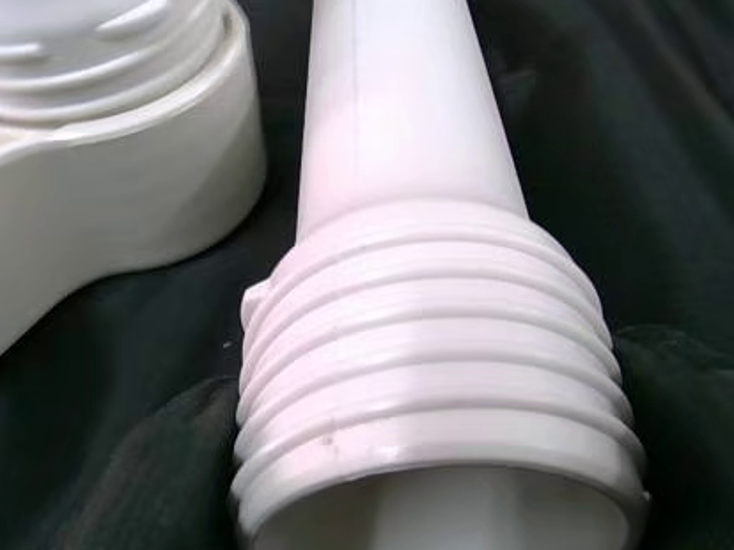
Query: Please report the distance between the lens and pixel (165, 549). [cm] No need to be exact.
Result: Pixel (165, 549) sits about 6cm away.
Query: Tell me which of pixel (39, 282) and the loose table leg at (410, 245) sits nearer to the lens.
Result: The loose table leg at (410, 245), it seems.
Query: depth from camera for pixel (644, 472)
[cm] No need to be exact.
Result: I'd say 7cm.
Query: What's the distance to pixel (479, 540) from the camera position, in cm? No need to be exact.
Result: Estimated at 9cm.
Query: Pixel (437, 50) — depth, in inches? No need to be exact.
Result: It's 5in away.
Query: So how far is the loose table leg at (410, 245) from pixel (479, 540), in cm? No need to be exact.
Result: roughly 4cm
